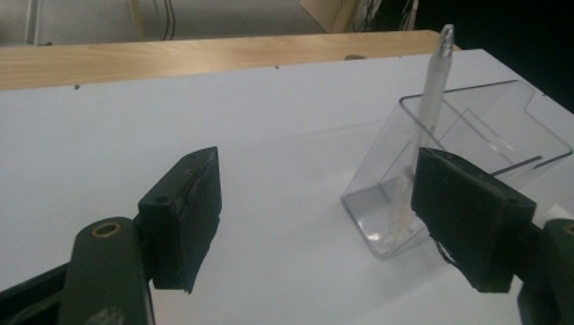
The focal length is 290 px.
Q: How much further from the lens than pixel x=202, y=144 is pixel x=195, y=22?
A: 137.0 centimeters
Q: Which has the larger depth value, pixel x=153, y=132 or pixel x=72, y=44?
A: Pixel x=72, y=44
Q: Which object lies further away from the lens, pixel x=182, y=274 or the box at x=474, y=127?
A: The box at x=474, y=127
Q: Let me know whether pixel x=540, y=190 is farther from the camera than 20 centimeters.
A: Yes
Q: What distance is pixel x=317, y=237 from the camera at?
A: 21.5 centimeters
